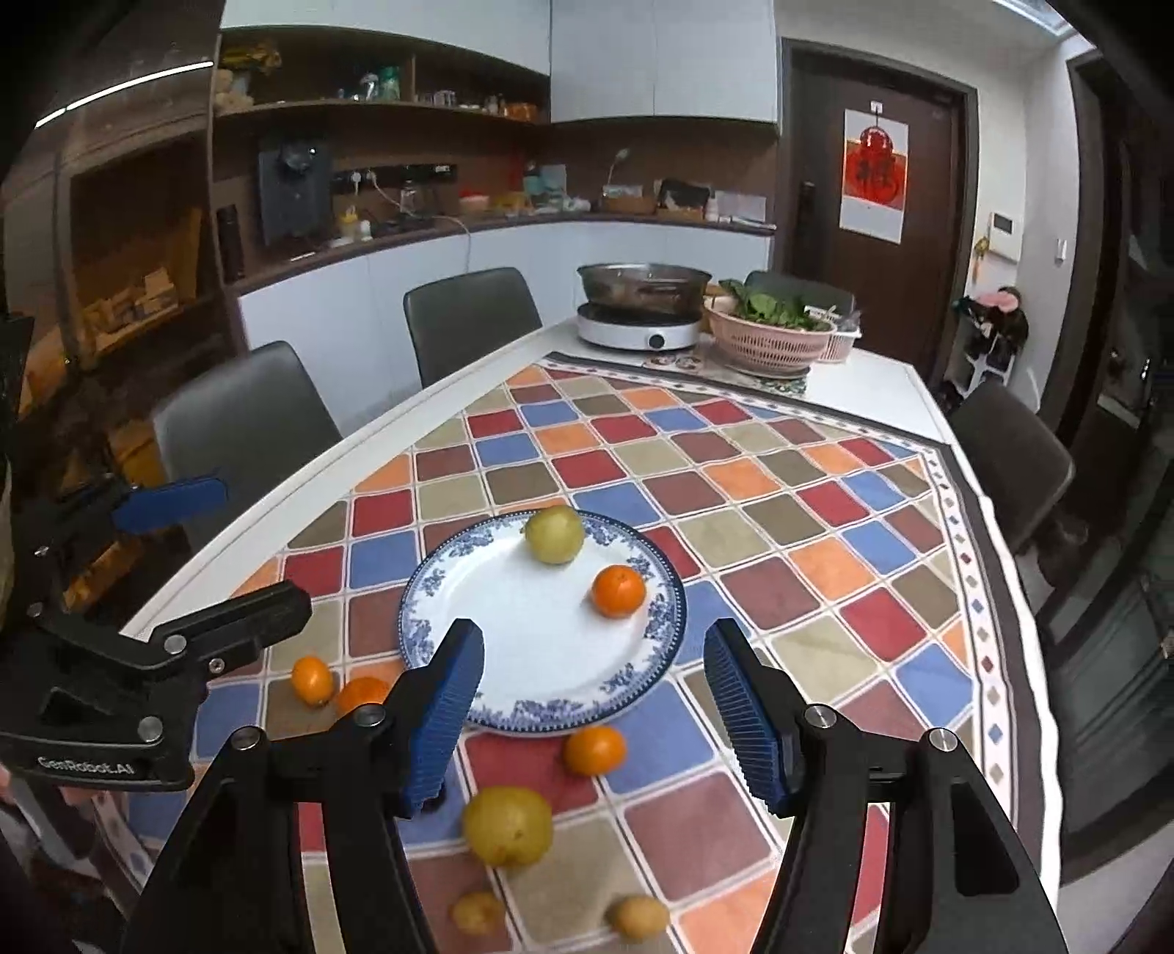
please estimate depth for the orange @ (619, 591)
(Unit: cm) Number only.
32.3
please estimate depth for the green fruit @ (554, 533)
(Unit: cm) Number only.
35.9
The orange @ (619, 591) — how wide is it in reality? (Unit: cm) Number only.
4.0
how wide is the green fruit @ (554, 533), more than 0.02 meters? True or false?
True
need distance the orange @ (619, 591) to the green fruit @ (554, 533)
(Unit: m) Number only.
0.073
